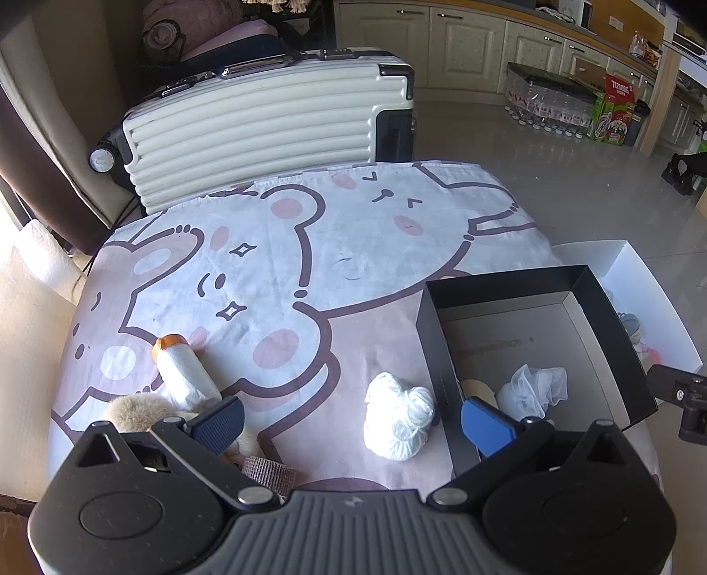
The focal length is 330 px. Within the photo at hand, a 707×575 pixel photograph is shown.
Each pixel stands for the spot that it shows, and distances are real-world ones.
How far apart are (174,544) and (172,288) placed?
1.342 ft

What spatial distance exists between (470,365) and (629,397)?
0.590 ft

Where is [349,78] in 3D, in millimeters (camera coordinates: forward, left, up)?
(384, 6, 355)

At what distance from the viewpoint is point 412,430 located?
247 millimetres

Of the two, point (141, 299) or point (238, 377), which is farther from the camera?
point (141, 299)

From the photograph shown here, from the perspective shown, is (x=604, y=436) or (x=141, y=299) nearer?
(x=604, y=436)

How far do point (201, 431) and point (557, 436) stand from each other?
0.378ft

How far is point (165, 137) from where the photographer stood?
38.4 cm

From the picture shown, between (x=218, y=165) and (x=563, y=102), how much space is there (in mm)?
1332

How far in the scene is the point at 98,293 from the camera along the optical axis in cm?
39.8

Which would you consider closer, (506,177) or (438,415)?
(438,415)

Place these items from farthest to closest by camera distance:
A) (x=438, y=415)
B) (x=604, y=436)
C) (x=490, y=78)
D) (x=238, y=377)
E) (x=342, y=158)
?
(x=490, y=78) → (x=342, y=158) → (x=238, y=377) → (x=438, y=415) → (x=604, y=436)

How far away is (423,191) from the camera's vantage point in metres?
0.47

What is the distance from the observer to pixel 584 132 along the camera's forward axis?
1.03 meters

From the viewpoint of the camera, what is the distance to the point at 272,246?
1.355 feet

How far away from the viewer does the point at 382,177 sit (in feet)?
1.59

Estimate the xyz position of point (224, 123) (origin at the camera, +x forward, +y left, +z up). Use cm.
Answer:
(39.9, 19.2, 29.8)

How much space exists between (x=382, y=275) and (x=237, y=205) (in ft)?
0.85

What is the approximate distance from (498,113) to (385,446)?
146.6cm

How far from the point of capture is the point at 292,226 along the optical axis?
1.424 feet

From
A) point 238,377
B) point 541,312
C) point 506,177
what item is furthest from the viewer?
point 506,177

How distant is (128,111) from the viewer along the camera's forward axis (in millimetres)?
373

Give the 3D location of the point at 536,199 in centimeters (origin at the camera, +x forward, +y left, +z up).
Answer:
(75.4, -49.6, 33.9)
